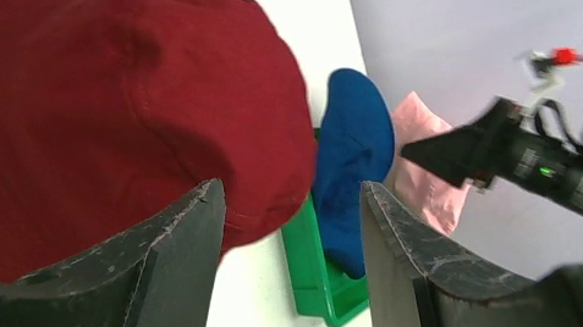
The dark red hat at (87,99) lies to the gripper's left.
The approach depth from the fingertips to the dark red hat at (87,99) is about 6.3 cm.
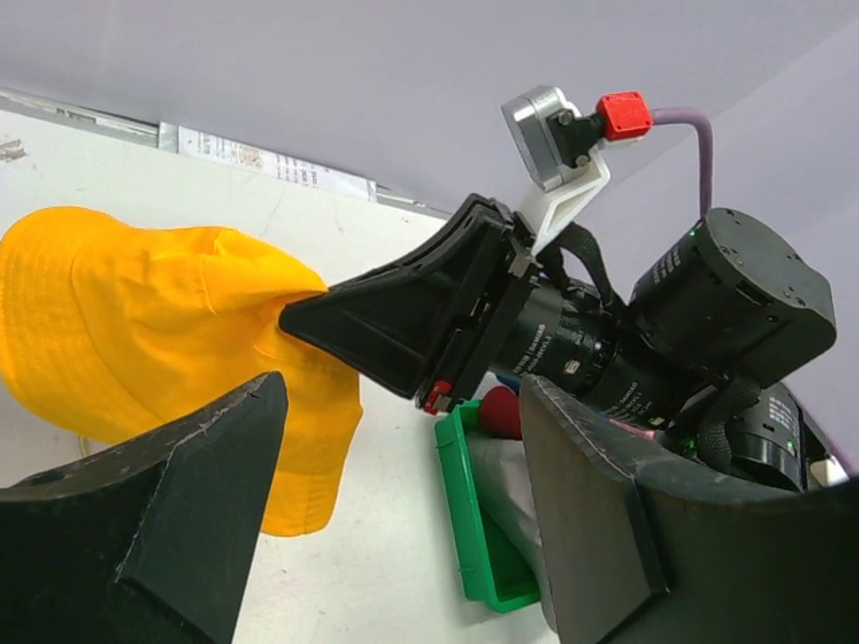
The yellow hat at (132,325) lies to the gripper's left.
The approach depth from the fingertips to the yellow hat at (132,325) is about 8.5 cm.
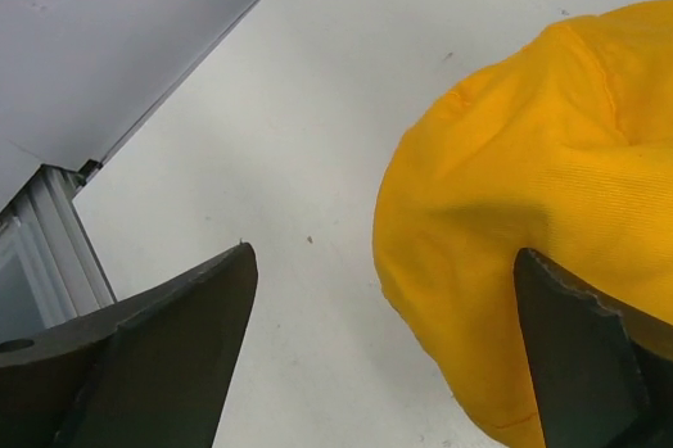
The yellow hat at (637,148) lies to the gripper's right.
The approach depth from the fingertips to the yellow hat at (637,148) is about 1.8 cm.
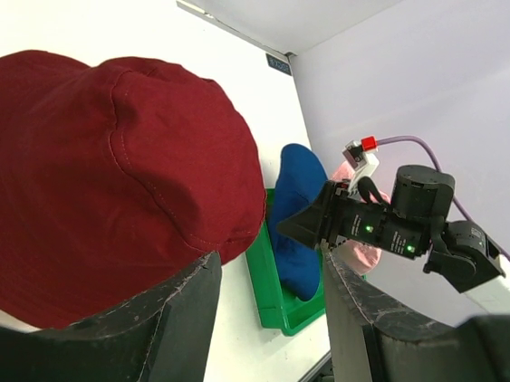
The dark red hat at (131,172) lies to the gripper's left.
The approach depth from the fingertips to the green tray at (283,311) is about 16.8 cm.
